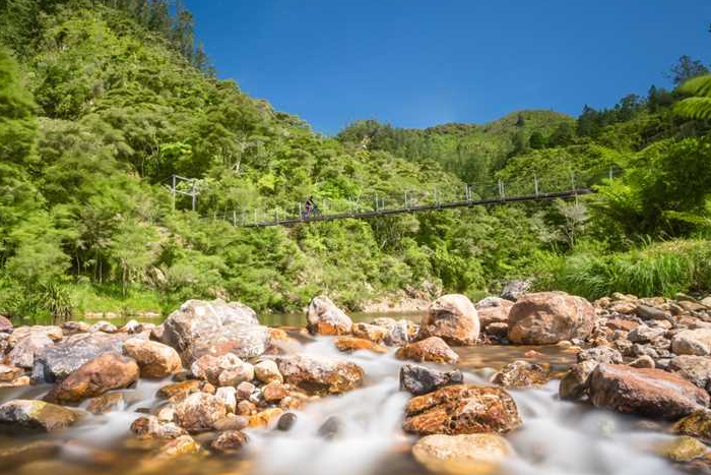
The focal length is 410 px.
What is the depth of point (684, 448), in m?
2.277
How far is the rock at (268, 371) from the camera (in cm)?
388.1
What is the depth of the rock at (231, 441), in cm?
273.4
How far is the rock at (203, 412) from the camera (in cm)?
309.6
